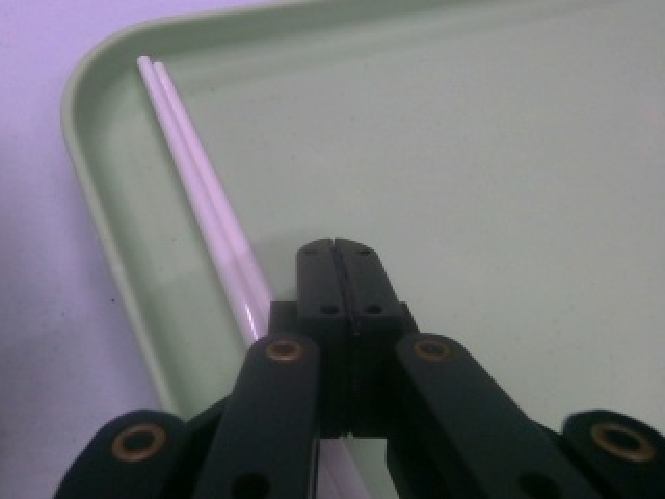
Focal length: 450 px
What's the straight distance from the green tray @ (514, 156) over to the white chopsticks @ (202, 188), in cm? 10.2 centimetres
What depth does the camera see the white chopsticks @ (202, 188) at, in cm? 11.5 centimetres
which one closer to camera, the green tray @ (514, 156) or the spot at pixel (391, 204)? the spot at pixel (391, 204)
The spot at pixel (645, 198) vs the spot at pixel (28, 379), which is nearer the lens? the spot at pixel (28, 379)
